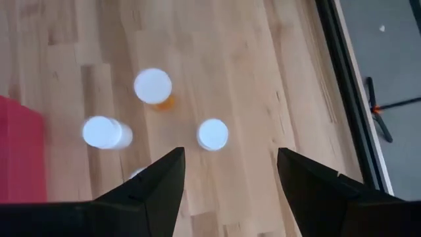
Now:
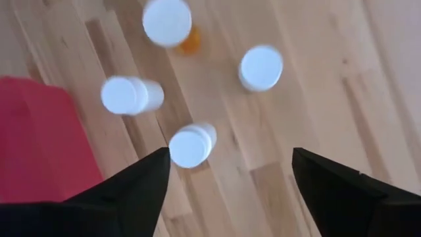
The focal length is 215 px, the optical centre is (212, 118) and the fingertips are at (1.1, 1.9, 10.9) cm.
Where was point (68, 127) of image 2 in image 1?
[33, 148]
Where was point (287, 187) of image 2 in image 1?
[219, 235]
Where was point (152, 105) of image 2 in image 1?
[121, 144]
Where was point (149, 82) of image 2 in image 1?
[124, 126]
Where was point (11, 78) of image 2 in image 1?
[1, 96]
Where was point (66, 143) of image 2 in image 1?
[26, 163]
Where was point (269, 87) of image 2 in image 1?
[217, 148]
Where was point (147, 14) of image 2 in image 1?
[140, 77]
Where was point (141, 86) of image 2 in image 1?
[118, 128]
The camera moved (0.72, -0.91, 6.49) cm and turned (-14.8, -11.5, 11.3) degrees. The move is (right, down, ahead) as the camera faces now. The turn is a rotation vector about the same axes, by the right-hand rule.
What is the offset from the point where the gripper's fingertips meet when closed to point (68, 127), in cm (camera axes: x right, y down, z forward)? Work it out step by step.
Same point in image 1: (33, 148)
Lens distortion: small
Corrected for the turn = (33, 148) rotated by (14.8, 11.5, -11.3) degrees = (101, 118)
Shift in x = 101 - 68 = 33 px
Pixels from centre = 101 - 212 = -111 px
Depth = (focal length × move right - pixels from centre × move ahead) / shift = (215 × 0.72 - (-111) × 6.49) / 33 = (154.8 - (-720.39)) / 33 = 875.19 / 33 = 26.5 cm
Right of the camera ≈ -18.1 cm
Down from the camera ≈ 1.1 cm
From the fingertips = (right, down, depth) - fingertips = (-18.1, 1.1, 26.5) - (1.1, 1.9, 10.9) = (-19.2, -0.8, 15.6) cm
Would closing now pinch that exact spot? no
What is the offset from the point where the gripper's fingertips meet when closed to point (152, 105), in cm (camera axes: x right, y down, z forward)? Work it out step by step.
Same point in image 1: (121, 144)
Lens distortion: small, but the parallax is too slight for a reliable depth
Depth by eye ≈ 24.2 cm
Right of the camera = (x - centre x) × depth / focal length = (152 - 212) × 24.2 / 215 = -6.8 cm
Down from the camera = (y - centre y) × depth / focal length = (105 - 118) × 24.2 / 215 = -1.5 cm
From the fingertips = (right, down, depth) - fingertips = (-6.8, -1.5, 24.2) - (1.1, 1.9, 10.9) = (-7.9, -3.4, 13.3) cm
Would closing now pinch that exact spot? no
